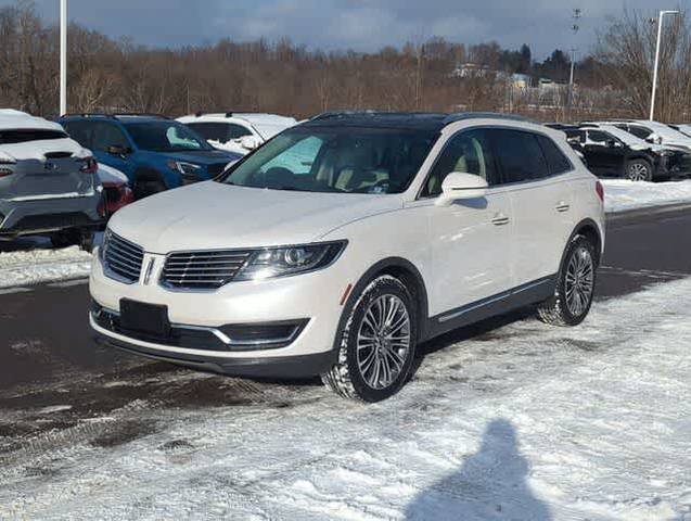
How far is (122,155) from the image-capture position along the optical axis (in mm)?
13375

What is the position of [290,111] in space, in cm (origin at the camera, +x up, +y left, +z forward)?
(829, 307, 4994)

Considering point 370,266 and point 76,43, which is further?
point 76,43

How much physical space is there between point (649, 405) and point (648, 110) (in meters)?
40.6

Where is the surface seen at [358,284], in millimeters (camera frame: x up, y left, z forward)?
(-137, -73, 5047)

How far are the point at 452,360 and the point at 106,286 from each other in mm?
2499

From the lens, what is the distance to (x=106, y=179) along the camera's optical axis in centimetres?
1109

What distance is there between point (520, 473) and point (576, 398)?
1.35m

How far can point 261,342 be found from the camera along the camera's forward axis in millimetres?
4871

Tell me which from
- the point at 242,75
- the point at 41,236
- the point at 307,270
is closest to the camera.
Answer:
the point at 307,270

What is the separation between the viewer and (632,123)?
88.9 ft

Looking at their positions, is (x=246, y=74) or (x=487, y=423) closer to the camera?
(x=487, y=423)

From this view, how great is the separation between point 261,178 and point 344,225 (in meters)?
1.46

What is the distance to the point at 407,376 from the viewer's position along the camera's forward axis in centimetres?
569

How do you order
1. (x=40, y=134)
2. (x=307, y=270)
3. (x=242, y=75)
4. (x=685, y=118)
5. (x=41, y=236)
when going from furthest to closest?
(x=242, y=75) > (x=685, y=118) > (x=41, y=236) > (x=40, y=134) > (x=307, y=270)

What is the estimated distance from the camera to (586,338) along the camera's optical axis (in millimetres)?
7188

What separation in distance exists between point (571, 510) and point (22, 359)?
399 centimetres

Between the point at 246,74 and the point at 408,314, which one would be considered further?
the point at 246,74

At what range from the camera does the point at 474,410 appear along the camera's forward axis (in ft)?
17.1

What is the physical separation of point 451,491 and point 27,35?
36.6 metres

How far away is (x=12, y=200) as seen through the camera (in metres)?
9.09

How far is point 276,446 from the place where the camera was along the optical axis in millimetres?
4625

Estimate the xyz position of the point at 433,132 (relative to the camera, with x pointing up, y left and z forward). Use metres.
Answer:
(0.87, -0.60, 6.12)
